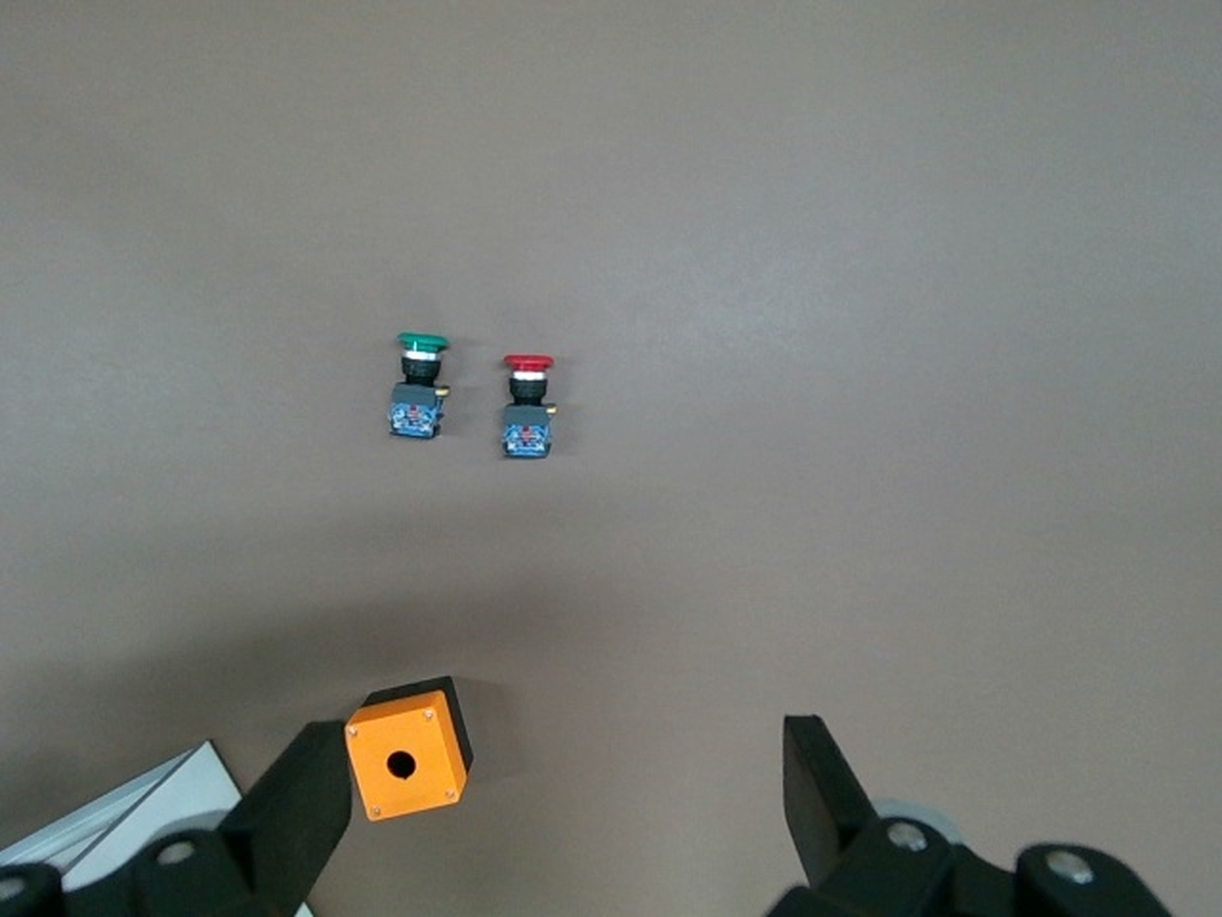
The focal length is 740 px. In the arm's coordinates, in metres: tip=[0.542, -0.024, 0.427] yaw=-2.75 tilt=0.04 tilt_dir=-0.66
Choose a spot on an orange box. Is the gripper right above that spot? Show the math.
Orange box: at (409, 746)
Going straight down, the gripper lands at: (607, 491)
Offset right in the picture: about -0.148 m
Offset up in the picture: about -0.183 m
Picture right, in the arm's axes = (cos(yaw), sin(yaw)) = (cos(-2.75), sin(-2.75)) = (-0.924, -0.382)
Picture up, in the arm's axes = (-sin(yaw), cos(yaw)) = (0.382, -0.924)
Move = offset right * picture right + offset up * picture up = -0.148 * (-0.924, -0.382) + (-0.183) * (0.382, -0.924) = (0.067, 0.226) m
Goal = tip + move = (0.542, -0.024) + (0.067, 0.226) = (0.609, 0.202) m
Distance to move = sqrt(0.067^2 + 0.226^2) = 0.236 m
Lined up (within 0.02 m)? 0.236 >= 0.02, so no
